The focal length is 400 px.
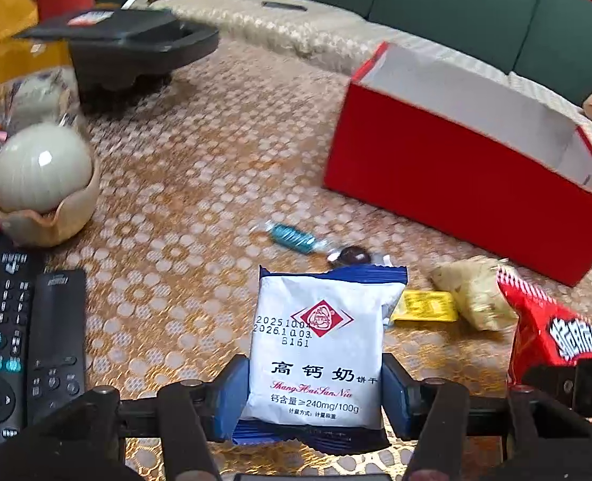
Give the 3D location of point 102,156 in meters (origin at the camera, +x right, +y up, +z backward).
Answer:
(-0.193, 0.087, -0.361)

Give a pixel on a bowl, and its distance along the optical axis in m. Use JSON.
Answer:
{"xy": [43, 180], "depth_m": 0.225}

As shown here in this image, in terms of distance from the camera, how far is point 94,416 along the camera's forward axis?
0.075 metres

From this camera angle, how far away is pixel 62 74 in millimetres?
260

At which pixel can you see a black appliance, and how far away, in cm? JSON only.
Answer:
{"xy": [121, 42], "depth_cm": 35.4}

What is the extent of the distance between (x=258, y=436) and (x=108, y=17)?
1.583 ft

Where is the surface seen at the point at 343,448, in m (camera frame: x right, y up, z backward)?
(0.017, -0.077, -0.132)

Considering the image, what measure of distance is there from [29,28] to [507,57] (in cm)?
156.5

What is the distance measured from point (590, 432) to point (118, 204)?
1.108 feet

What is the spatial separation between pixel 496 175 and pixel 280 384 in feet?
0.816

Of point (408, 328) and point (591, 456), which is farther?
point (408, 328)

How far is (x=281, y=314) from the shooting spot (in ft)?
0.497

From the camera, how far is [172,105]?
454 millimetres

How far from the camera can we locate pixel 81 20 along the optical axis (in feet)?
1.239

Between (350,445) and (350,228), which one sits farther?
(350,228)

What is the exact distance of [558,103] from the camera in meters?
1.134

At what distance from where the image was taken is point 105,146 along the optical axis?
37.4 centimetres

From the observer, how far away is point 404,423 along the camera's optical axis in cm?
10.0

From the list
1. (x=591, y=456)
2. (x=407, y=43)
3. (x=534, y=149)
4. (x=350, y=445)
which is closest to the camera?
(x=591, y=456)
